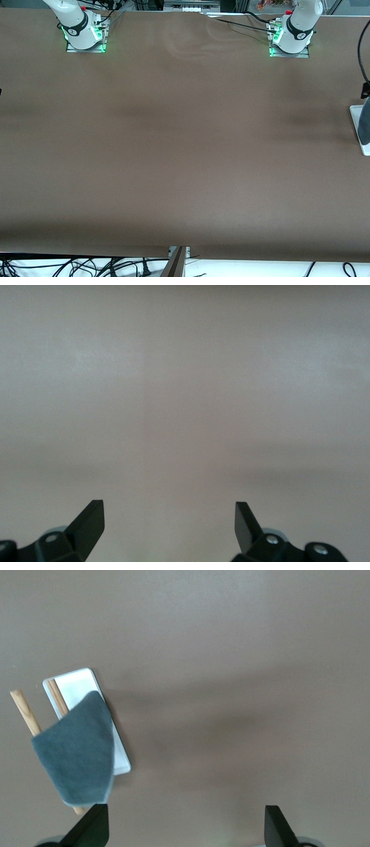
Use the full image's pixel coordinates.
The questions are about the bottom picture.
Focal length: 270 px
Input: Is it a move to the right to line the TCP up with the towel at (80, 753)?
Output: no
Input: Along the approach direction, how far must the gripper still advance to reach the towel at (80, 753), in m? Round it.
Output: ~0.29 meters
